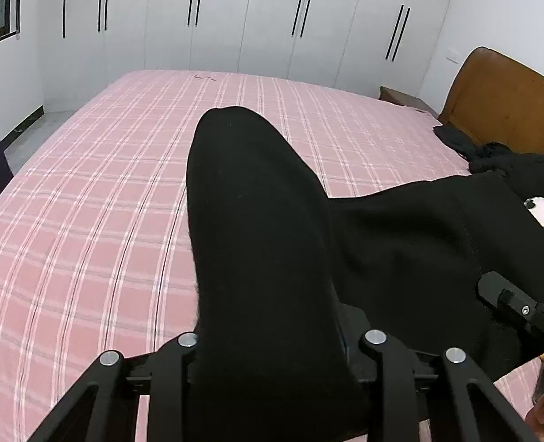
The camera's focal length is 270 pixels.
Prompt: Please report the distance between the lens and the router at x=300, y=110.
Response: I can't spot any router.

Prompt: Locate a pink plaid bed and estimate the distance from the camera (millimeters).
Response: x=75, y=203, 489 mm

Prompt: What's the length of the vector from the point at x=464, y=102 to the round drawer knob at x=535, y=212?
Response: I can't find the round drawer knob in this picture.

